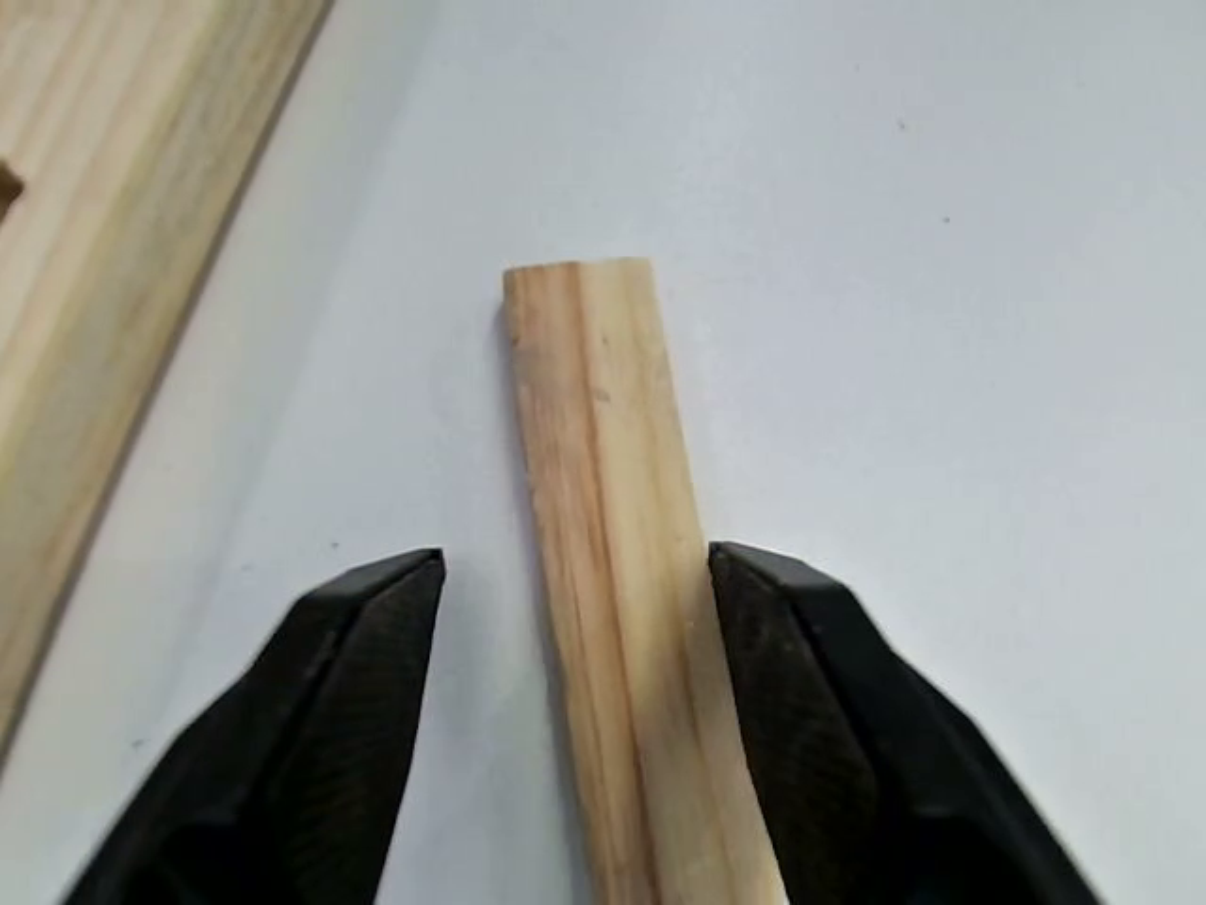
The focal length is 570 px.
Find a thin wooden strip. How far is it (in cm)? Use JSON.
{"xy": [675, 834], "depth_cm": 8.7}
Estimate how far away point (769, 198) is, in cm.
12.0
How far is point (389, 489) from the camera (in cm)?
11.0
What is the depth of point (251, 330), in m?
0.11
